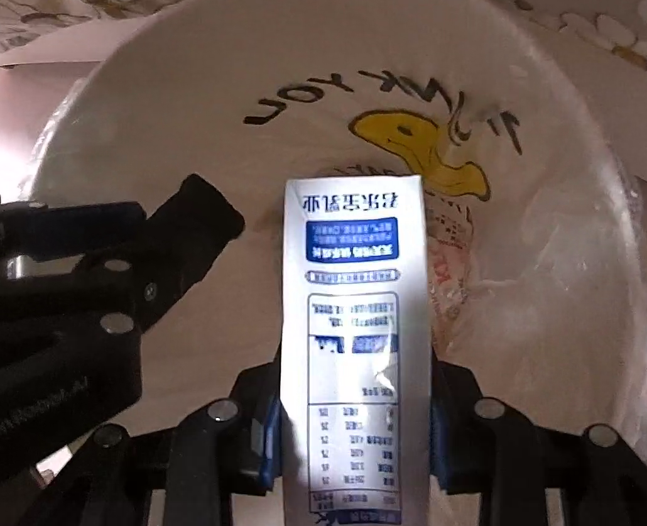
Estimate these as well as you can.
Operator: From the camera, how far is point <139, 142> in centimeters?
Robot: About 17.2 centimeters
Operator: From the camera, how far is point <455, 524> in centimeters?
Robot: About 12.7 centimeters
Operator: From the camera, how far is point <338, 524> in centimeters?
Robot: About 7.6 centimeters
